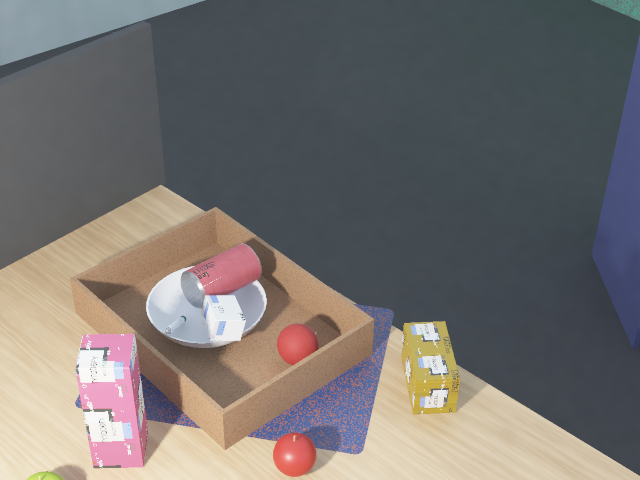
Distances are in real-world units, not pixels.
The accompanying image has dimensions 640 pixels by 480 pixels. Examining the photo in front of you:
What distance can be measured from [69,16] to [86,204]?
2.277 metres

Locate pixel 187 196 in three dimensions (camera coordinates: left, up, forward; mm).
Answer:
(412, 135, 3237)

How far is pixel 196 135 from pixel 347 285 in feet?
3.029

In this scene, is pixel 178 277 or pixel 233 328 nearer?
pixel 233 328

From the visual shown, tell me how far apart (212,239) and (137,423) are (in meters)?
0.521

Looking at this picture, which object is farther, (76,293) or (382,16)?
(382,16)

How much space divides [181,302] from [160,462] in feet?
1.090

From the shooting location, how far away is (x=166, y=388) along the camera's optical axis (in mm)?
1575

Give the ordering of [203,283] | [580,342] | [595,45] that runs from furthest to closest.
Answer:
[595,45] > [580,342] > [203,283]

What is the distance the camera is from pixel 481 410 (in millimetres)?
1573

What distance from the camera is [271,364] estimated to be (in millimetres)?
1641

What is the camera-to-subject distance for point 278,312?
1.739 m

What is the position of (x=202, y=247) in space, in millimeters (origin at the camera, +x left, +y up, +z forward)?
(211, -13, 1867)

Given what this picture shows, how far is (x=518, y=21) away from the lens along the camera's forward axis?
13.912 feet

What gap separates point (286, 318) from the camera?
68.02 inches

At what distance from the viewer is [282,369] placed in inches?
64.29

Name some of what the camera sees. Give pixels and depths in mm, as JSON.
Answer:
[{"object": "box", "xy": [430, 368], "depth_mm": 1539}]

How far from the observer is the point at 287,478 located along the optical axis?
1.466 meters
